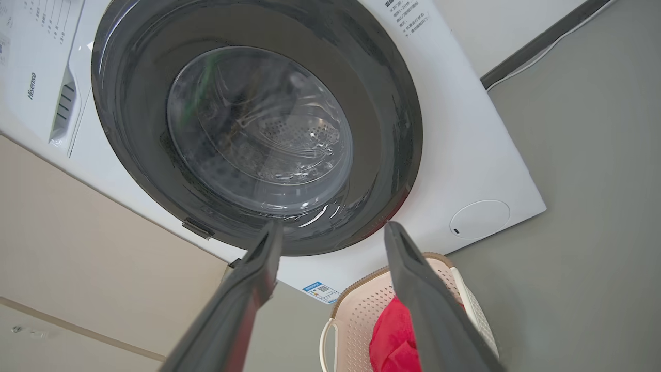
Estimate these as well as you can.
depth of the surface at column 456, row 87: 38cm
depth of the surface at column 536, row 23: 91cm
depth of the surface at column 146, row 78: 36cm
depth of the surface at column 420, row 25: 32cm
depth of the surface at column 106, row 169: 50cm
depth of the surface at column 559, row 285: 44cm
